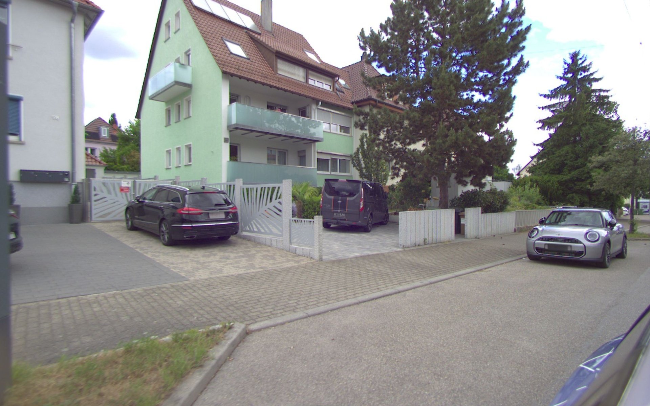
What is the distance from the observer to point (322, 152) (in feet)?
71.9

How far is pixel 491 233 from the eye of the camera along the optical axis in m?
14.3

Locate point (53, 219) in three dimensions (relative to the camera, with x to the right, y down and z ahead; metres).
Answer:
(-8.91, 0.66, 11.20)

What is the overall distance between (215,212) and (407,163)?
29.7 ft

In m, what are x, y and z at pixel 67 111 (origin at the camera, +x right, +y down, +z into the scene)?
(-8.62, -2.88, 11.46)

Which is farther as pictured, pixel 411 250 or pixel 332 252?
pixel 411 250

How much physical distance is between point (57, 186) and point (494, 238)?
15.8 m

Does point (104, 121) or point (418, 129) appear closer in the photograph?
point (418, 129)

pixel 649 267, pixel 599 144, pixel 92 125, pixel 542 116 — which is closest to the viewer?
pixel 649 267

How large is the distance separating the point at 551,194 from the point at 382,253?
3147 centimetres

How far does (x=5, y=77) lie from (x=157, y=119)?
23.0 m

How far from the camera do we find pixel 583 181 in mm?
32215

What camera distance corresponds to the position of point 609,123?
33.7 metres

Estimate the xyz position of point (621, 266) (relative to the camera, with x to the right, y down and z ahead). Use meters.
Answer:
(7.26, 1.57, 8.10)

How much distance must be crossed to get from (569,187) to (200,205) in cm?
3724

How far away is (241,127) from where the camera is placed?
55.4ft

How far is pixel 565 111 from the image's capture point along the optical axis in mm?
34291

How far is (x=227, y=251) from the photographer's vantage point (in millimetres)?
8200

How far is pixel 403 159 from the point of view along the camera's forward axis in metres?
15.0

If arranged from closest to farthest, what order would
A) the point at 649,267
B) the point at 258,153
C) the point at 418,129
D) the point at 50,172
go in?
1. the point at 649,267
2. the point at 50,172
3. the point at 418,129
4. the point at 258,153

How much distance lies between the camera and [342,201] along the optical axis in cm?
1268

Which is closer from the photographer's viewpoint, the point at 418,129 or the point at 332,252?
the point at 332,252

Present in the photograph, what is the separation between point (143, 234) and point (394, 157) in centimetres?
1048
